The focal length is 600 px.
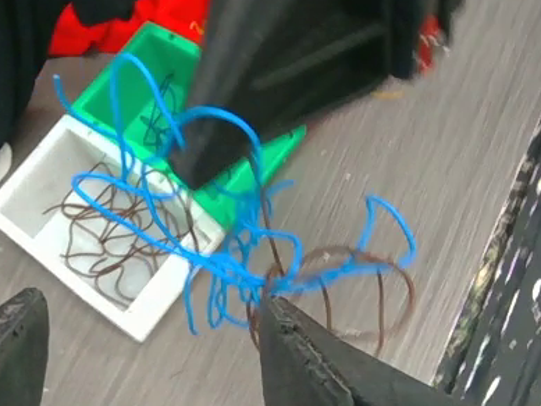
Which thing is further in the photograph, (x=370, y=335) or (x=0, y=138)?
(x=0, y=138)

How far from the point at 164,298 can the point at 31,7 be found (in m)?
0.269

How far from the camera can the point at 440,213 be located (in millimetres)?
545

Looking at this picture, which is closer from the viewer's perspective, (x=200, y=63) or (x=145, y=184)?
(x=200, y=63)

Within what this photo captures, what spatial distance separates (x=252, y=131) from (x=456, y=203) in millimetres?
386

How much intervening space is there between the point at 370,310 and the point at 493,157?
0.173 meters

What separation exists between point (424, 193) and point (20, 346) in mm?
479

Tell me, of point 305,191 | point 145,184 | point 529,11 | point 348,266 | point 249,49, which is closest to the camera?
point 249,49

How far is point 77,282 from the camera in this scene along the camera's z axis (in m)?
0.468

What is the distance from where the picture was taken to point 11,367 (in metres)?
0.104

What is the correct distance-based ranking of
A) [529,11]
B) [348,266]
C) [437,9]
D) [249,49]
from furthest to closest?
[529,11], [348,266], [437,9], [249,49]

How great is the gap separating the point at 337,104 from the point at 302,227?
0.340 meters

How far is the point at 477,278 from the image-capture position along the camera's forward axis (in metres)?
0.519

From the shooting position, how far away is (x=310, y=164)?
57.6cm

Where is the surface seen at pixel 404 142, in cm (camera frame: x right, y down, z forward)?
(11.7, -5.4, 57.7)

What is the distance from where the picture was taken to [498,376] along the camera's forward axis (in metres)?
0.485

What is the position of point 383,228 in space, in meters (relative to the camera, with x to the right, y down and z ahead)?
(0.094, 0.023, 0.544)

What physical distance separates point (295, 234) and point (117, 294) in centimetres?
17.0

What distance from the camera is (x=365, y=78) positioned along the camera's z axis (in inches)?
8.50

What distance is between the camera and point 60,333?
527 millimetres

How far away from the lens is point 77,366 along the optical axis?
515 millimetres

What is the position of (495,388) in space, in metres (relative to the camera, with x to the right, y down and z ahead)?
(0.166, 0.140, 0.481)

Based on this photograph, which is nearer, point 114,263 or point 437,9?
point 437,9
